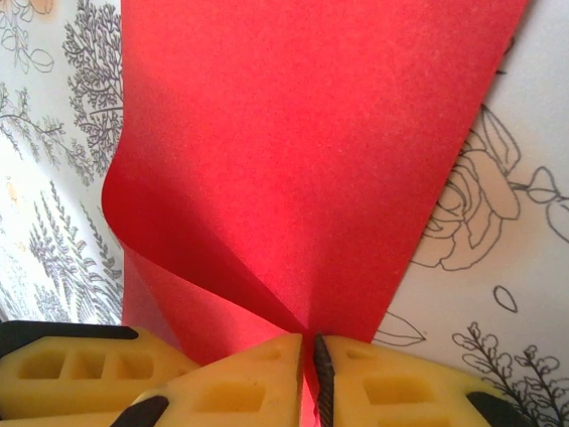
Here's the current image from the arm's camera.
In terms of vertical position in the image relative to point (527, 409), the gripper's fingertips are further up.
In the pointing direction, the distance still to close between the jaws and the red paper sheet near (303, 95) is 0.6 cm.
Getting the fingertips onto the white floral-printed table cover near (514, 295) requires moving 3.0 cm right, 3.3 cm up and 2.1 cm back.
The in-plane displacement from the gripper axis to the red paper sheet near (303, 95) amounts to 0.3 cm left and 5.8 cm up.
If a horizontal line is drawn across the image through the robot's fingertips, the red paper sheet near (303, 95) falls above it.
